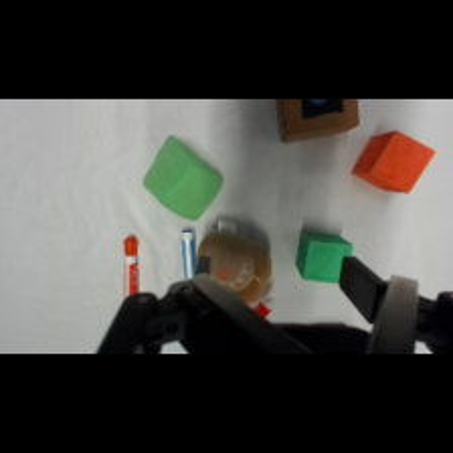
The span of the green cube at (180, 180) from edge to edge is 0.093 m.
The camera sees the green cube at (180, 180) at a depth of 0.309 m.
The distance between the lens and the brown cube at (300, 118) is 0.296 m.
